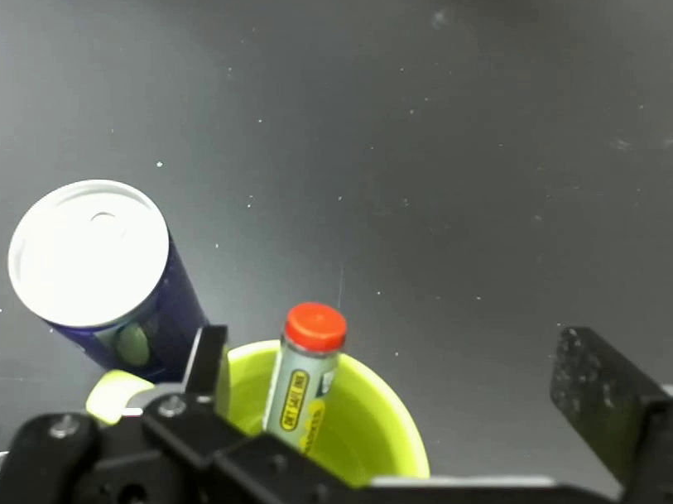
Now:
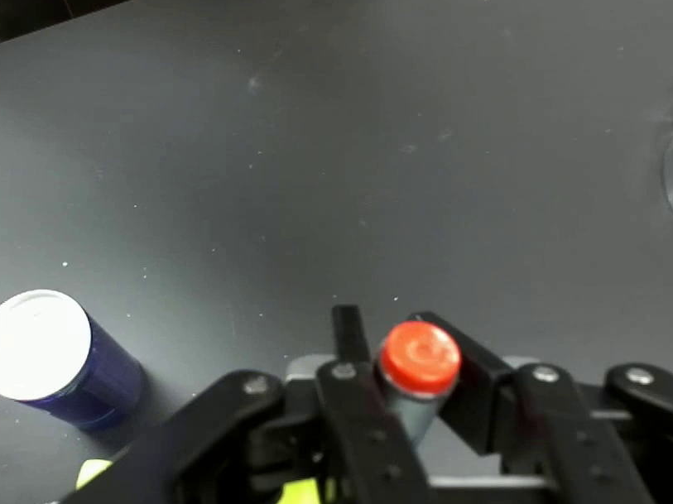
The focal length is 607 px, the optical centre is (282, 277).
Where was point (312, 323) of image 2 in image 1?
[439, 323]
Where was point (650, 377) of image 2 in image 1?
moved
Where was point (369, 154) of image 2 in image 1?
[564, 137]
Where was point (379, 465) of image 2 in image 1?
on the gripper
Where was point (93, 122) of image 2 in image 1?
[237, 15]
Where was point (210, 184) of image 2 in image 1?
[356, 120]
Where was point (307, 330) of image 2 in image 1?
[430, 330]
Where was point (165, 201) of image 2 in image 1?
[296, 126]
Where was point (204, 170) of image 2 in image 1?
[352, 102]
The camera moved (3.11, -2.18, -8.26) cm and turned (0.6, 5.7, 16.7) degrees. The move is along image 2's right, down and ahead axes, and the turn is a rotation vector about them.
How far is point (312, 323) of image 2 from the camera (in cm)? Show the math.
In image 1: (439, 323)
Lens distortion: small
Corrected for the turn = (439, 323) rotated by (-0.6, -5.7, -16.7) degrees = (384, 291)
Disparity in x = 384 - 312 = 72 px
Pixels from centre = 384 - 282 = 102 px
Depth = (focal length × move right - pixels from centre × move ahead) / disparity = (607 × 3.11 - 102 × (-8.26)) / 72 = (1887.77 - (-842.52)) / 72 = 2730.29 / 72 = 37.9 cm
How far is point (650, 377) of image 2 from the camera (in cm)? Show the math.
In image 1: it moved, so can't triangulate
Depth by eye ≈ 12.4 cm
